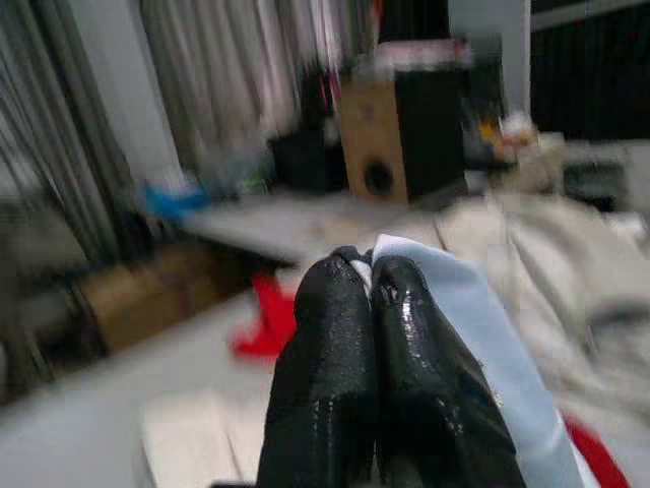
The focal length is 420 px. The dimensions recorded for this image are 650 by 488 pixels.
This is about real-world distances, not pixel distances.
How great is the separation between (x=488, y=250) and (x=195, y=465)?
41.1 cm

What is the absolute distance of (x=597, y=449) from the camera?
1.085 feet

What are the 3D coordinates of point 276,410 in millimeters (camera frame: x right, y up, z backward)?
(-7, -25, -62)

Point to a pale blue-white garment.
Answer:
[478,324]

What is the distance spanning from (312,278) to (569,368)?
0.442 metres

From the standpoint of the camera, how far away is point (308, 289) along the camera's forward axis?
8.0 cm

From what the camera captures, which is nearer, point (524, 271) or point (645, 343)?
point (645, 343)

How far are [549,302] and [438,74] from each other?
0.696m

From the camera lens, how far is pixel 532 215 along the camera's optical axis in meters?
0.547

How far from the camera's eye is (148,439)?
40.3 centimetres

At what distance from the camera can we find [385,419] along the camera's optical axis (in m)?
0.063

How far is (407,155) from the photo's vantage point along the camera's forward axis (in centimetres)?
97.9

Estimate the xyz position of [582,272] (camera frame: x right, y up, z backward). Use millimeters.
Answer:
(285, -28, -452)

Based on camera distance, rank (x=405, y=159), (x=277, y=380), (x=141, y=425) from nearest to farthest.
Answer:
(x=277, y=380), (x=141, y=425), (x=405, y=159)

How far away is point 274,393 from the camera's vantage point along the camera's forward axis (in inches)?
2.55

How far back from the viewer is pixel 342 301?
0.073 metres

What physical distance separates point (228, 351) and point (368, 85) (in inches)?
27.95

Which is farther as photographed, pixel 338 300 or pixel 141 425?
pixel 141 425
